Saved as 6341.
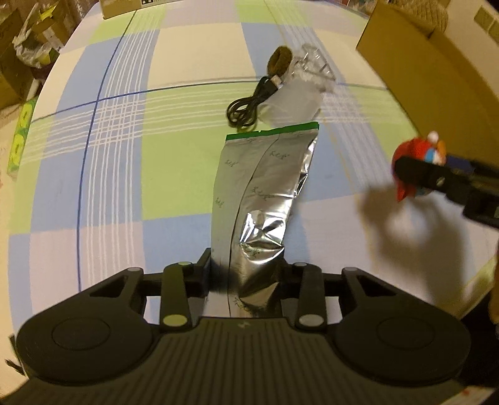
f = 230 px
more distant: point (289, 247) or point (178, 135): point (178, 135)
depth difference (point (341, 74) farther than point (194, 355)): 0.263 m
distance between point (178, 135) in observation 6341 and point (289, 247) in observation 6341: 0.160 m
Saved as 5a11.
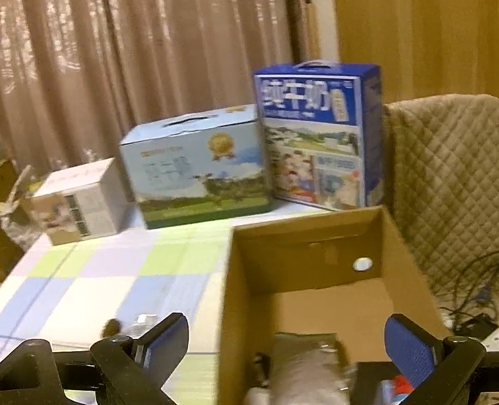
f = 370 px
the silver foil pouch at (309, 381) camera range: 0.358 m
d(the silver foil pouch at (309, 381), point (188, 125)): 0.533 m
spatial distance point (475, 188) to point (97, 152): 1.639 m
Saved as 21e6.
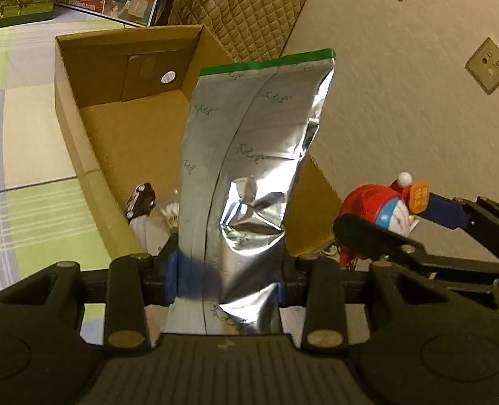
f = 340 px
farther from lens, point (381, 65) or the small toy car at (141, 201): point (381, 65)
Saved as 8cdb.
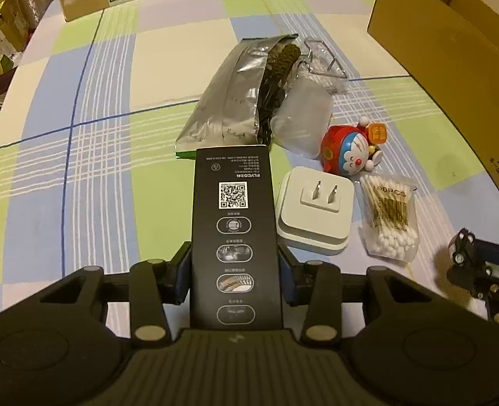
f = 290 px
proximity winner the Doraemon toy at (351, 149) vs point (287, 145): the Doraemon toy at (351, 149)
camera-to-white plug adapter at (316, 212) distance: 0.216 m
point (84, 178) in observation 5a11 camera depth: 0.788 m
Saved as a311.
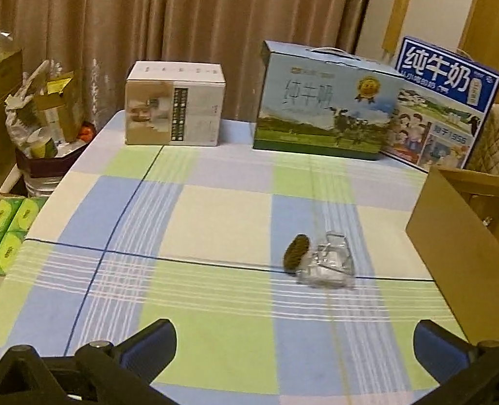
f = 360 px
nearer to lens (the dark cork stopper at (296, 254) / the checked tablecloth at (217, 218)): the dark cork stopper
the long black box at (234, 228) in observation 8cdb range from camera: 0.147 m
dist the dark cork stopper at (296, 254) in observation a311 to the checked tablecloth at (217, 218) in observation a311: 0.144 m
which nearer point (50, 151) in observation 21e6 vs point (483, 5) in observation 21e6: point (50, 151) in observation 21e6
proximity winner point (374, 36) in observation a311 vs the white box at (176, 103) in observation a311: the white box at (176, 103) in observation a311
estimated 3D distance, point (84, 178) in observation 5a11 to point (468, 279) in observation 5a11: 0.932 m
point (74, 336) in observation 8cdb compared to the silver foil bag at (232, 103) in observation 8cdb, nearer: point (74, 336) in observation 8cdb
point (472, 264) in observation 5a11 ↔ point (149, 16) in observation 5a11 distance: 1.512 m
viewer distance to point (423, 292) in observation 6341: 0.199 m
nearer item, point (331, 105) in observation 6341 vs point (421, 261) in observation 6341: point (421, 261) in observation 6341
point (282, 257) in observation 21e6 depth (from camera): 0.115 m
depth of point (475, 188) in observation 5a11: 0.736 m
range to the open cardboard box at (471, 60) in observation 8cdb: 0.240 m
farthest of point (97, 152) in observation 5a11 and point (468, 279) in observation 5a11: point (97, 152) in observation 5a11
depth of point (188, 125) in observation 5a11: 0.735 m
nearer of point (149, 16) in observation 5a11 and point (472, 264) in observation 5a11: point (472, 264) in observation 5a11
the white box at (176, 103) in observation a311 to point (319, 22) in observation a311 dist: 1.031 m
